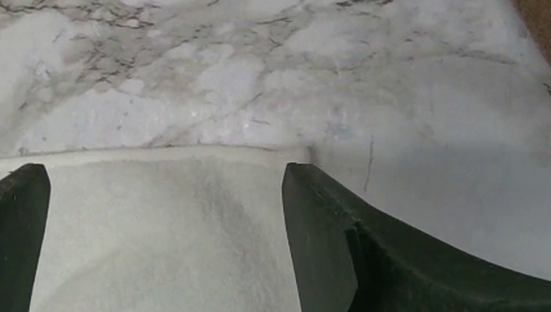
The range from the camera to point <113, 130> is 254 millimeters.
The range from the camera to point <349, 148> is 214 millimeters.
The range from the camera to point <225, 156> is 233 millimeters.
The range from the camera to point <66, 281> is 271 millimeters.
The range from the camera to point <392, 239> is 96 millimeters.
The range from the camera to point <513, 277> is 83 millimeters.
